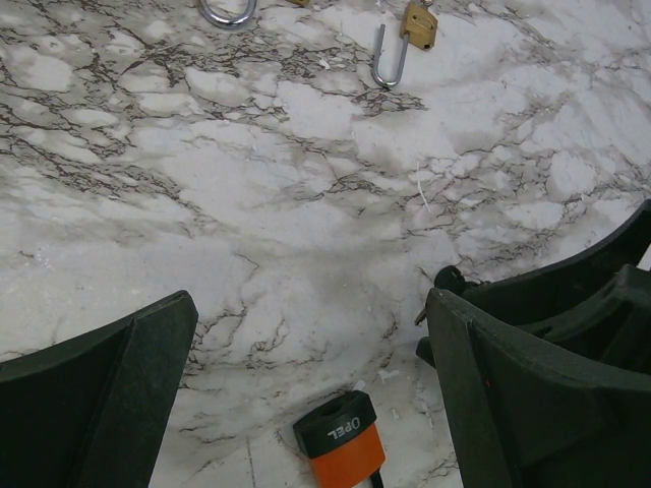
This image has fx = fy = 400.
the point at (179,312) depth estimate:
5.3 in
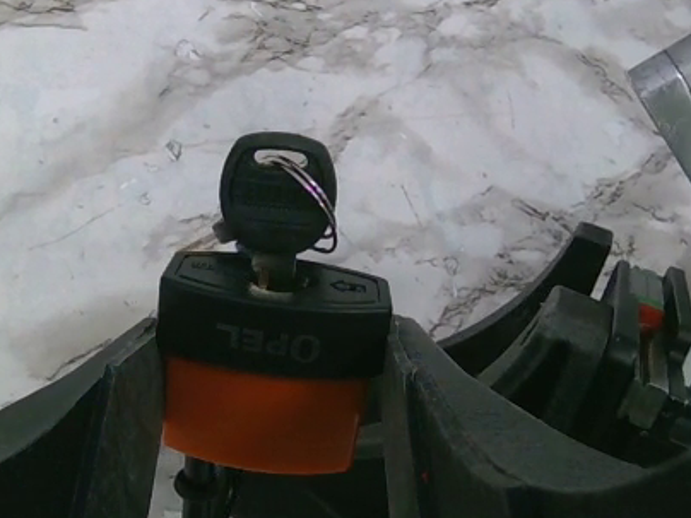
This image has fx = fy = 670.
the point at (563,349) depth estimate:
5.5 in
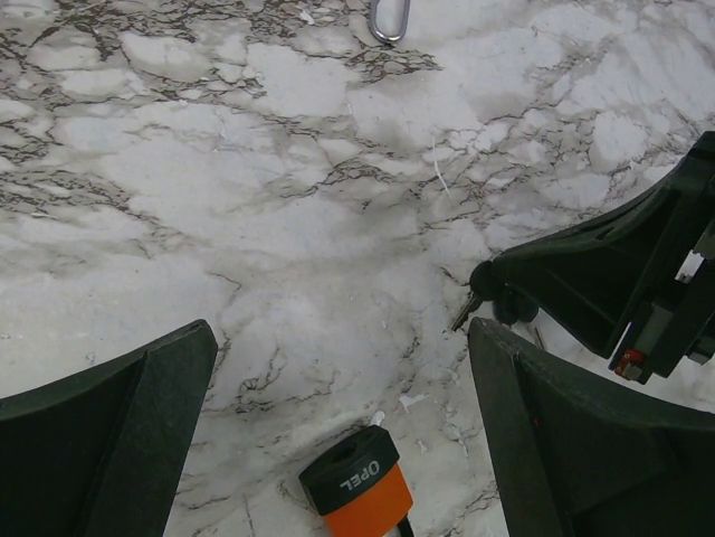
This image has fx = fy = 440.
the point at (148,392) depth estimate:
4.0 in
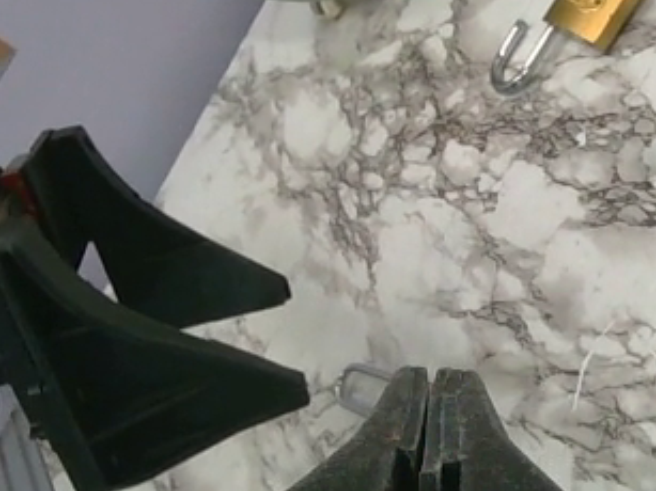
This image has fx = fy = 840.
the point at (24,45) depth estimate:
29.7 in
